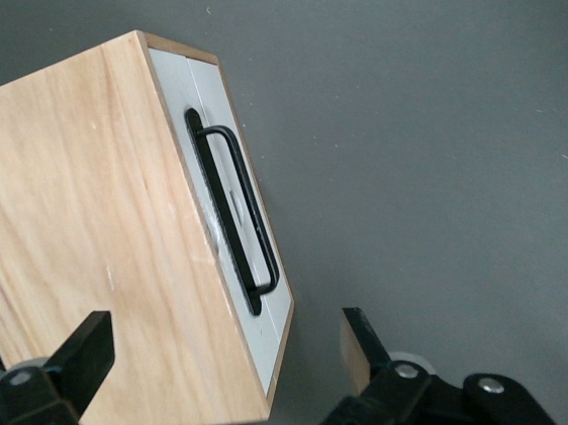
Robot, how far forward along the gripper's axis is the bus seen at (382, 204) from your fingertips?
bus not visible
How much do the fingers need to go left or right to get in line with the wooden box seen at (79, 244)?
14.2 centimetres left
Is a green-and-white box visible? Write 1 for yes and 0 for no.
0
